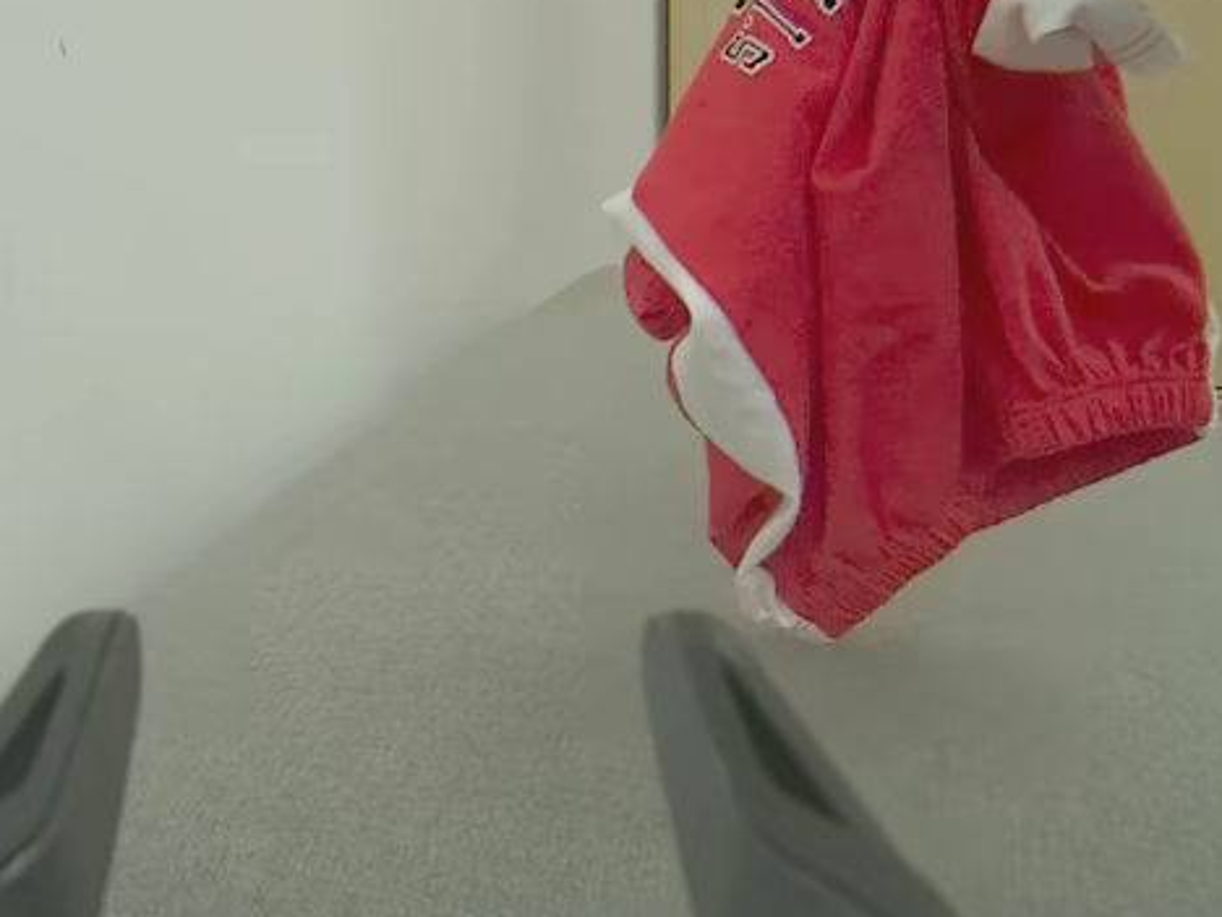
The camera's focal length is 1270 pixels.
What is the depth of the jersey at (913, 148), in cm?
34.2
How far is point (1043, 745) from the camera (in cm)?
41.6
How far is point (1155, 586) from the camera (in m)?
0.51
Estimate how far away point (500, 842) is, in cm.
40.4
